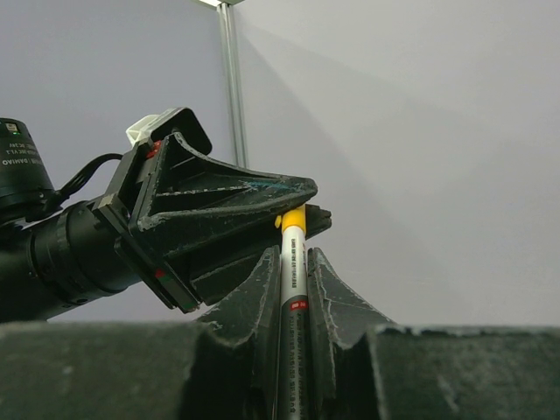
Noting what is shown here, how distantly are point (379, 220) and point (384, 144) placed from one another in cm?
16.5

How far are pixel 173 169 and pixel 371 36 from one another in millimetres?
705

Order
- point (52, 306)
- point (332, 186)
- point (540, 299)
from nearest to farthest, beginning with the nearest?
point (52, 306) < point (540, 299) < point (332, 186)

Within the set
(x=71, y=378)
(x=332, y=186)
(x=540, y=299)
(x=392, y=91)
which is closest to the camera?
(x=71, y=378)

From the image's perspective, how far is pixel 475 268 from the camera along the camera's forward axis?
70.5 cm

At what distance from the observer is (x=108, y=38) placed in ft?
2.559

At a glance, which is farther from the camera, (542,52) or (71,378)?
(542,52)

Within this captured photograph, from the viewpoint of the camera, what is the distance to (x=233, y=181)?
0.673 ft

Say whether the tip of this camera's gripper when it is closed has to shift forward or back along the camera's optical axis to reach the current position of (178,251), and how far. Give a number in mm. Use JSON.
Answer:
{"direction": "forward", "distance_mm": 31}

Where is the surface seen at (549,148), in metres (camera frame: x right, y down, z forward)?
(0.452, -0.104, 0.608)

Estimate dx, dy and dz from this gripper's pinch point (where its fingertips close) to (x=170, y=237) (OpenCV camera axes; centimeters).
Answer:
(-5.6, -0.5, 2.7)

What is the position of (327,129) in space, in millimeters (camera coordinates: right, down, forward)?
(112, -188, 876)

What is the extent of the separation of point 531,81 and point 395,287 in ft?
1.542

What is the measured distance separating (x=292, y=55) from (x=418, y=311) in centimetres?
65.8

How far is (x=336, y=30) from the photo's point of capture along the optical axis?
2.740ft

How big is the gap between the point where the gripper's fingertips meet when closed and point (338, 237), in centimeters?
75.8

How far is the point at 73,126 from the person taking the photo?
0.728 meters

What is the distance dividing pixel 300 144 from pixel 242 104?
0.729 ft

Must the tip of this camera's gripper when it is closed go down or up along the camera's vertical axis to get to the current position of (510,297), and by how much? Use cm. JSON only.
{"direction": "down", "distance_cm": 14.5}

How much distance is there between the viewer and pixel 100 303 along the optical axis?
768 mm

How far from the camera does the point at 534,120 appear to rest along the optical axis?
24.33 inches

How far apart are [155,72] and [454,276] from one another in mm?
776

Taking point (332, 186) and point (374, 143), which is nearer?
point (374, 143)

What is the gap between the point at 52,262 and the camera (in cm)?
21.2

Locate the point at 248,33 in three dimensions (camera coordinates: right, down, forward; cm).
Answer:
(-8.2, -46.2, 99.6)

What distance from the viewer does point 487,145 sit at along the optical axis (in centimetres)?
66.7

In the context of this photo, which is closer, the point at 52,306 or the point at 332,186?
the point at 52,306
